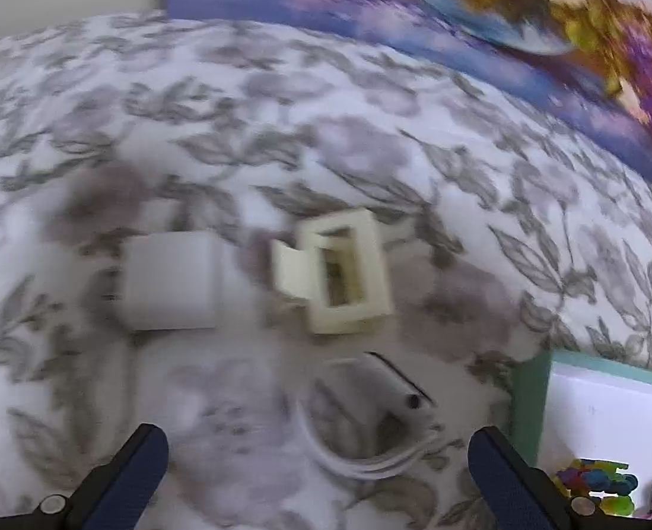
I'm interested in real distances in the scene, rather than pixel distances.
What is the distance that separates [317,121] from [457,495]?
232 millimetres

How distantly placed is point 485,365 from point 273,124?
0.190m

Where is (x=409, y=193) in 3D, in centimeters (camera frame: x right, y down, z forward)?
(4.9, -4.3, 21.1)

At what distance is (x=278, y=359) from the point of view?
0.158 metres

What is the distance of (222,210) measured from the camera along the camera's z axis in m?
0.186

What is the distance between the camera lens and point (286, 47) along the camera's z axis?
27.4 cm

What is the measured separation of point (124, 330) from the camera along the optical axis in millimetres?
153

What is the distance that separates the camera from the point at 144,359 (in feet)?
0.485

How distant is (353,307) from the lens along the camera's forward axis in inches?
5.76

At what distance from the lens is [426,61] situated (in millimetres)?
297

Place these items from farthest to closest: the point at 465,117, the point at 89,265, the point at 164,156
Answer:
the point at 465,117 > the point at 164,156 > the point at 89,265

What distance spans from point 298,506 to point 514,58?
15.12 inches

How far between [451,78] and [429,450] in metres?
0.301

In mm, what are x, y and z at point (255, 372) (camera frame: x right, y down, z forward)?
(-31, 47, 153)

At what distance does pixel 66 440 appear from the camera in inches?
4.84

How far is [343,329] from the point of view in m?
0.157

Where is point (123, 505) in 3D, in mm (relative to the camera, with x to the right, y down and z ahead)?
(-51, 58, 66)

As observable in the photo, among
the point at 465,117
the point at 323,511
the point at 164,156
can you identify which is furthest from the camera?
the point at 465,117

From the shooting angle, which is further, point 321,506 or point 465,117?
point 465,117

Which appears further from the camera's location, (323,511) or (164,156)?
(164,156)

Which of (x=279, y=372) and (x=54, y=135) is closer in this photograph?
(x=279, y=372)

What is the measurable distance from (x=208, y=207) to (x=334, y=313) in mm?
92

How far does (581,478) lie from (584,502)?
0.321 feet
